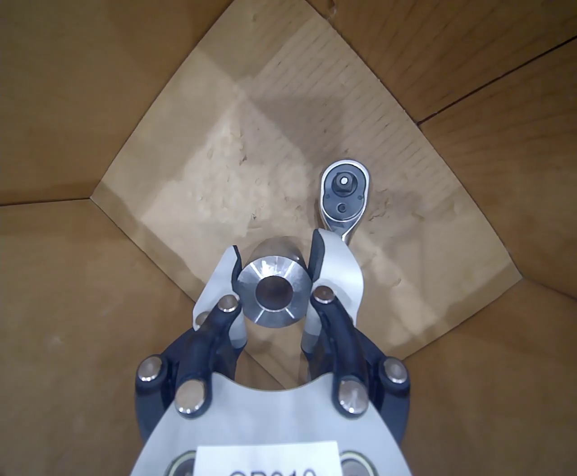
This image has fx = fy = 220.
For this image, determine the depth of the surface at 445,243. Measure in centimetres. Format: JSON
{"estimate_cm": 16.3}
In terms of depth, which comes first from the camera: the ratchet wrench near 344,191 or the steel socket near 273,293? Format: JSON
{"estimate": "steel socket"}
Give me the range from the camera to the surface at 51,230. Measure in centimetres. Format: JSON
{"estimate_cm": 14.6}
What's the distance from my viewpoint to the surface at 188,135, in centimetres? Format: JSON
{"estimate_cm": 17.1}
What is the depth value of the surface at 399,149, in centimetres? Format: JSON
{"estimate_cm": 15.4}
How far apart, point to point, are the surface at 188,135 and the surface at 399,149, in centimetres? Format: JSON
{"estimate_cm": 16.3}
